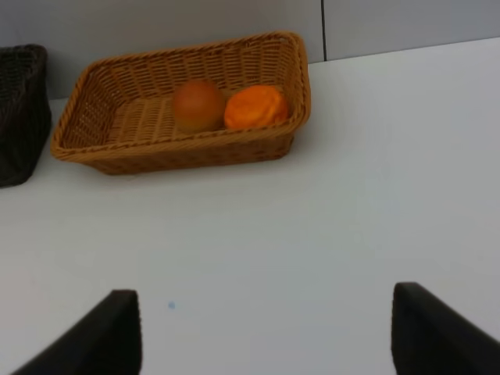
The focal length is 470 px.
[request] What's the span of the tan basket at (115, 128) along its longest direction? I need it in millimeters. Reply in plain English.
[reply] Looks like 287 millimetres.
[request] the fruit at (259, 105) or the tan basket at (115, 128) nearer to camera
Reply in plain English.
[reply] Closer: the fruit
